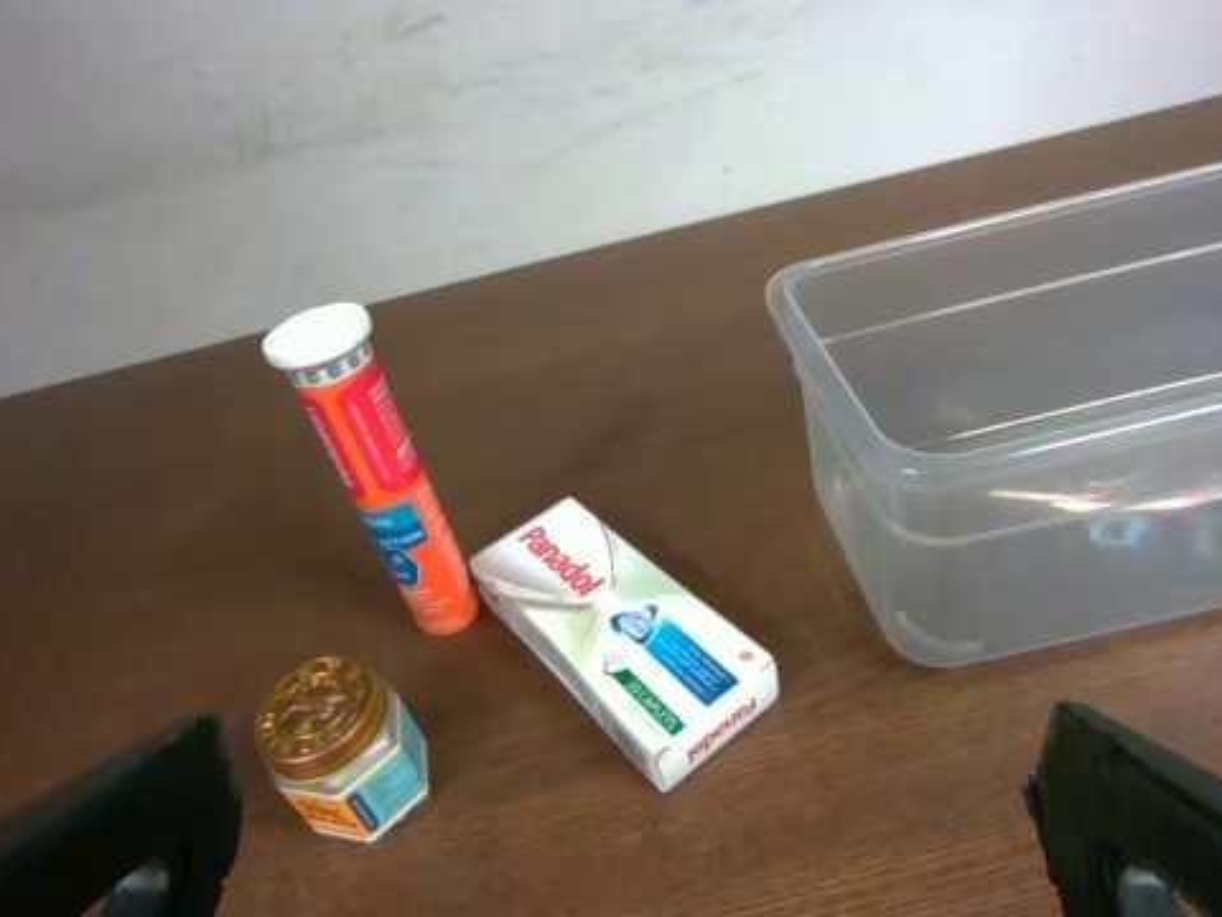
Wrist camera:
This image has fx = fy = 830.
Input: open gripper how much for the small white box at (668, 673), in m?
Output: 0.052 m
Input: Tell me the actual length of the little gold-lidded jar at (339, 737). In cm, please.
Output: 5.8 cm
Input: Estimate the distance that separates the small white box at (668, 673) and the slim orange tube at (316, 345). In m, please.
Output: 0.152 m
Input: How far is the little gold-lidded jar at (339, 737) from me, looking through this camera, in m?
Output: 0.243 m
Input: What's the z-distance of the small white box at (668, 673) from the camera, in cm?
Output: 26.7 cm
